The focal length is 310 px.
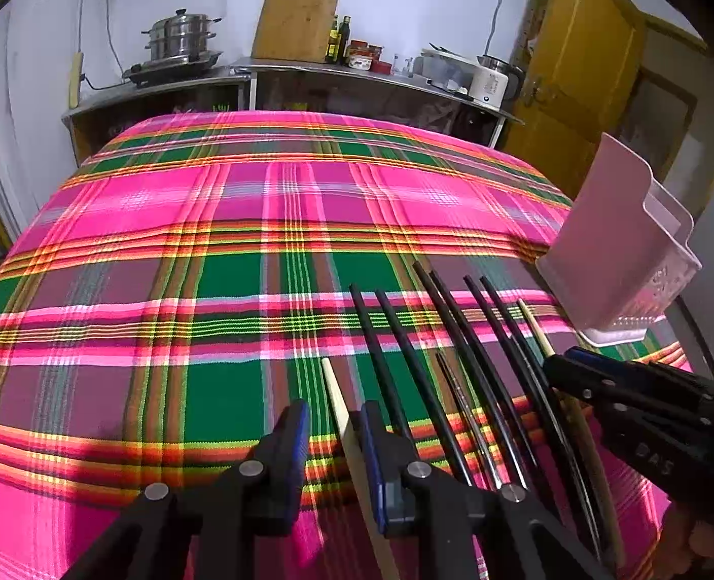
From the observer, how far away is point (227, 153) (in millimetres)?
282

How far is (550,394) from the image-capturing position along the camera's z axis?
0.15 m

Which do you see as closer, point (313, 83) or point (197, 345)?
point (197, 345)

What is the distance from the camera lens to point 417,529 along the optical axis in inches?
2.30

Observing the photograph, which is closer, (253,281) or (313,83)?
(253,281)

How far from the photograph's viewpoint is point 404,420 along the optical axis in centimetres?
12.7

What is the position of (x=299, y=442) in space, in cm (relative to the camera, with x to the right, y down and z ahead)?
(-1.8, 4.8, 8.9)

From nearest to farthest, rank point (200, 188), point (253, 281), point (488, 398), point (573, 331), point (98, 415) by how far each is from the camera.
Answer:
point (98, 415) < point (488, 398) < point (253, 281) < point (573, 331) < point (200, 188)

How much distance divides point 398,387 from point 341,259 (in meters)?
0.09

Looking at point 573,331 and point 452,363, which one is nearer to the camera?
point 452,363

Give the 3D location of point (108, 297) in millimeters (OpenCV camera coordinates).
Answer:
(-141, -1, 137)

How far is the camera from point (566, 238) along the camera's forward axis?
21.9 centimetres

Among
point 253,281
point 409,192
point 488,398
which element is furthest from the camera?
point 409,192

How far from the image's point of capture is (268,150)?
0.974ft

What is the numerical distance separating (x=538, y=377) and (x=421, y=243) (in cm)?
12.3

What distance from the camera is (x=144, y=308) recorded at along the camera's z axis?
138mm

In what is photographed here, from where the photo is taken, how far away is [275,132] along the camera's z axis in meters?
0.35

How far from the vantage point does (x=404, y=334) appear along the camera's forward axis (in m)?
0.16

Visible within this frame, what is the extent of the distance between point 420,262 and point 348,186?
10.1 cm

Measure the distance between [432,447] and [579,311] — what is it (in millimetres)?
176

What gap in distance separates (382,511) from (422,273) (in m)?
0.16

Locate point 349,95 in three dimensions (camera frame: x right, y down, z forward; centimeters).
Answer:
(-1.9, -92.5, 126.8)

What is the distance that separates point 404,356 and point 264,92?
55.02 inches
